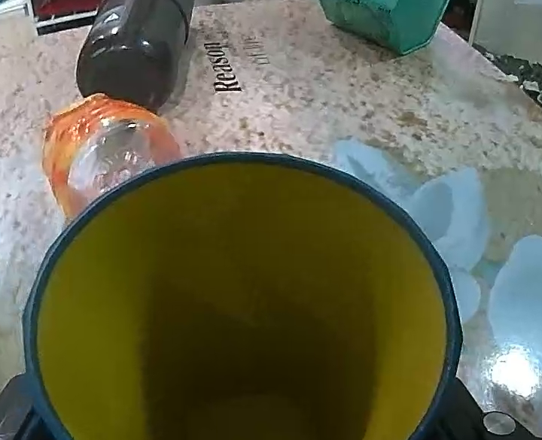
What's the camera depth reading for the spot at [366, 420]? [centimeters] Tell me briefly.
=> The spot at [366, 420] sits 10.7 cm from the camera.
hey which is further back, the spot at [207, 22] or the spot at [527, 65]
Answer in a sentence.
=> Between the spot at [207, 22] and the spot at [527, 65], the object deeper in the scene is the spot at [527, 65].
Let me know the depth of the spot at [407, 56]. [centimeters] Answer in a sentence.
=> The camera sees the spot at [407, 56] at a depth of 39.6 cm.
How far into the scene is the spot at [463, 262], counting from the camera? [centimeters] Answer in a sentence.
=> The estimated depth of the spot at [463, 262] from the camera is 23.4 cm.
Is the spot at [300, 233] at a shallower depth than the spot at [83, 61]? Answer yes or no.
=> yes
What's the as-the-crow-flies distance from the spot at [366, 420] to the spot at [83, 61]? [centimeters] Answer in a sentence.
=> The distance of the spot at [366, 420] from the spot at [83, 61] is about 26.4 cm.
